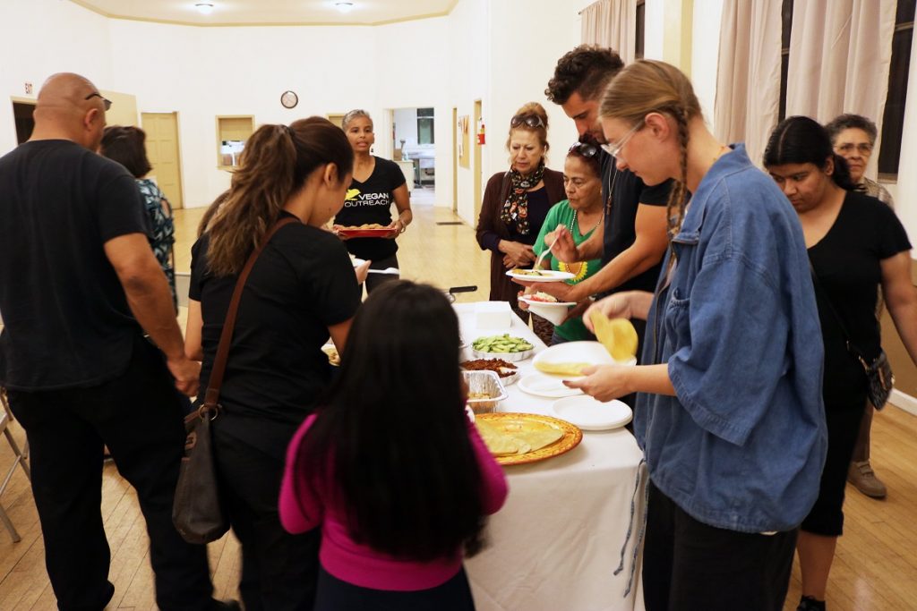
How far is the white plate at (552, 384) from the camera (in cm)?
224.0
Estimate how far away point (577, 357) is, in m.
2.123
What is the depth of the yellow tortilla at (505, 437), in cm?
177.3
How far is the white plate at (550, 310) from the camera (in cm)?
247.1
